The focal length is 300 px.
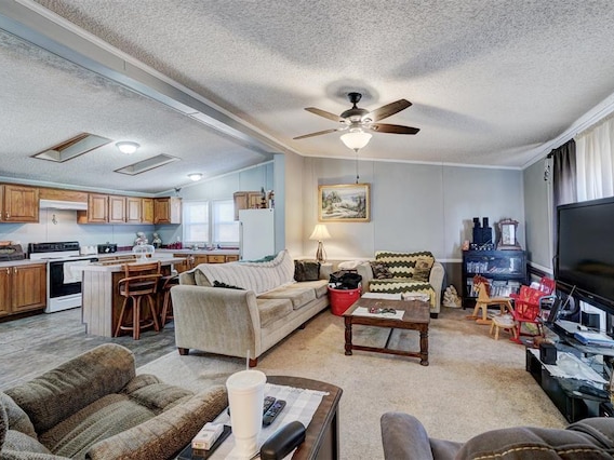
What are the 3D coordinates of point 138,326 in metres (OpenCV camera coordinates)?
(-2.09, 1.21, 3.85)

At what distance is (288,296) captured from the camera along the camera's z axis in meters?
3.75

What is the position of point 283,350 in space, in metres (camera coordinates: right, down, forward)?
(-0.25, 1.33, 3.33)

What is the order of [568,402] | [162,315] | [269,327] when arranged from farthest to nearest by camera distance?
[162,315] → [269,327] → [568,402]

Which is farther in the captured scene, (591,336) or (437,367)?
(437,367)

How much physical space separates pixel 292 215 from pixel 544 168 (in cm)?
391

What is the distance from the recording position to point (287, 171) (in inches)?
206

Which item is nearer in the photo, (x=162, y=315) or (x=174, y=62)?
(x=174, y=62)

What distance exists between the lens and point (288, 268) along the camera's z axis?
15.9 ft

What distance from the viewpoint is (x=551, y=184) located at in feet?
12.5

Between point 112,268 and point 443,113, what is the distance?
169 inches

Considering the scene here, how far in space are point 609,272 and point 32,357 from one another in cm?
527

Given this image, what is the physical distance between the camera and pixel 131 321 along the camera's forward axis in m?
4.12

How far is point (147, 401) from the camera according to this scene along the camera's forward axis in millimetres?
1544

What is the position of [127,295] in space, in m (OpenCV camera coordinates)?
(-2.16, 0.79, 3.72)

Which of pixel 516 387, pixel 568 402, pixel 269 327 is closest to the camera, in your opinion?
pixel 568 402

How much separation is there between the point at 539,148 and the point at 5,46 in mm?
5751

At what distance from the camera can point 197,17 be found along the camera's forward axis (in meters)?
1.94

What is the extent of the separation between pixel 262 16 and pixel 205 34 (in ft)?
1.56

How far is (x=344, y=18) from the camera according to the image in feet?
6.03

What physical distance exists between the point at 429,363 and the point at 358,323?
778 millimetres

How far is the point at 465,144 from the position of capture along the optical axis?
13.6 feet

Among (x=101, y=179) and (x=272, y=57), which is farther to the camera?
(x=101, y=179)
